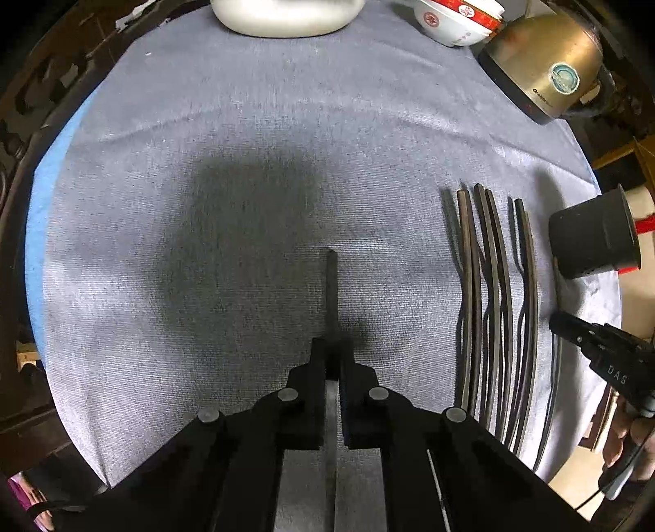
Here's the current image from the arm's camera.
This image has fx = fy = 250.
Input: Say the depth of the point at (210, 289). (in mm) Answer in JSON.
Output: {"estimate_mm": 114}
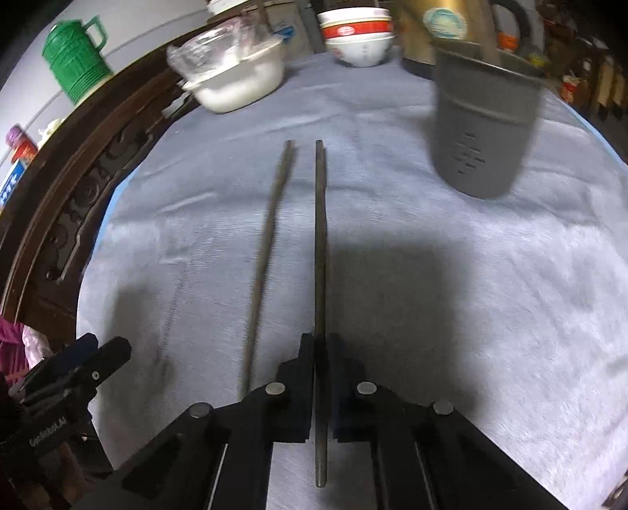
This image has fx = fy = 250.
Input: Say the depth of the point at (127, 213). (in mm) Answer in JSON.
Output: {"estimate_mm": 278}
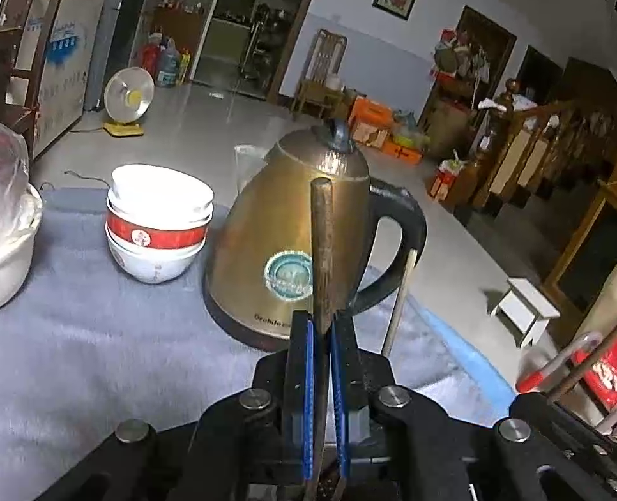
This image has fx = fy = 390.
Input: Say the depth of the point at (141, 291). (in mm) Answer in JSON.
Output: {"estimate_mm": 410}
